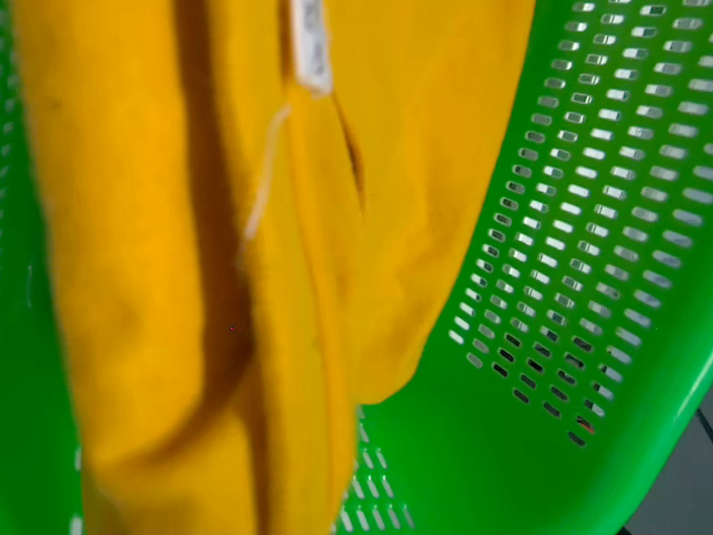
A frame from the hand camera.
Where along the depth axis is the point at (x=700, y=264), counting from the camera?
7.7 in

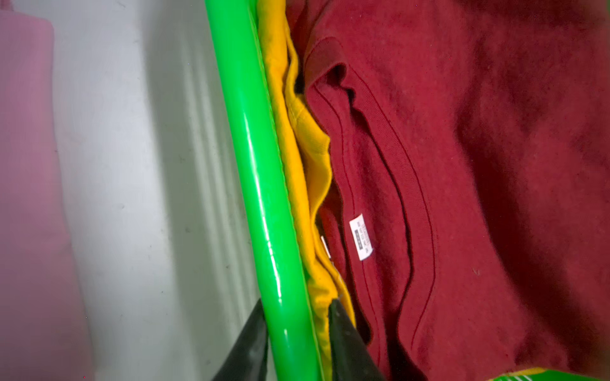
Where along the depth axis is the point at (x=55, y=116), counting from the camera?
5.9 in

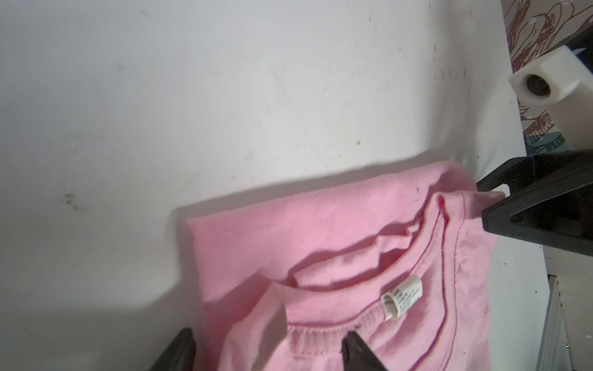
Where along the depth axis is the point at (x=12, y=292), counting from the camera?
2.2 in

